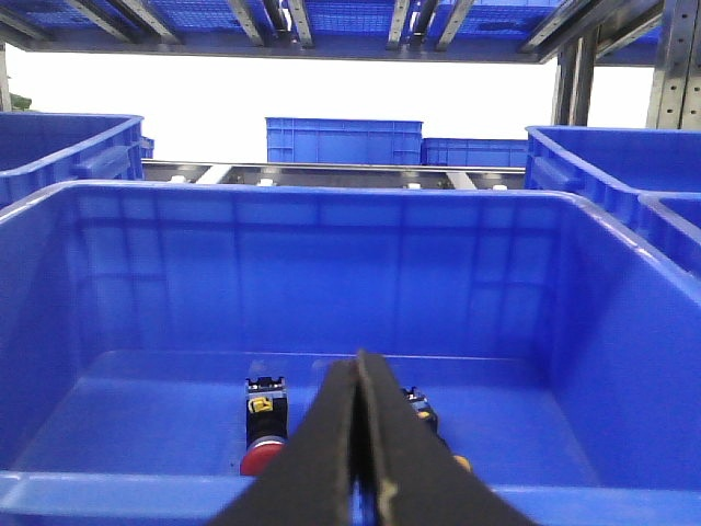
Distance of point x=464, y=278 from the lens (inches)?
Maybe 18.5 inches.
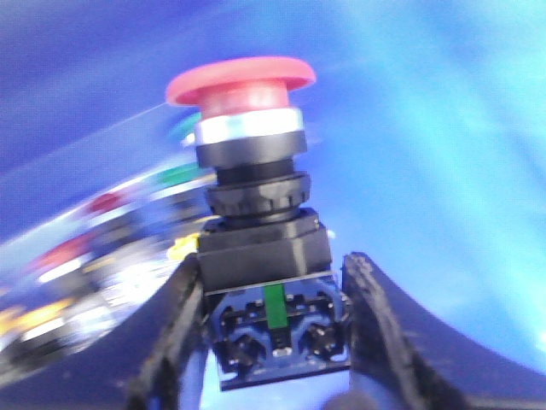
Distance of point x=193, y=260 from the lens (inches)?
Maybe 4.4 inches.
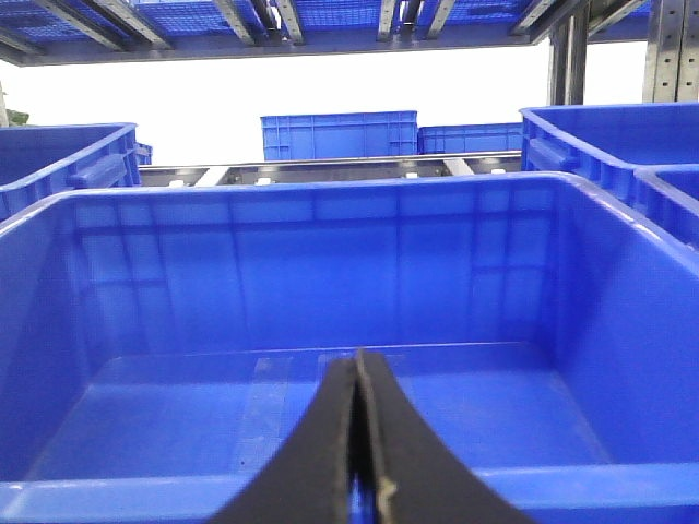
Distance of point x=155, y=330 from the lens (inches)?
Maybe 19.4 inches.
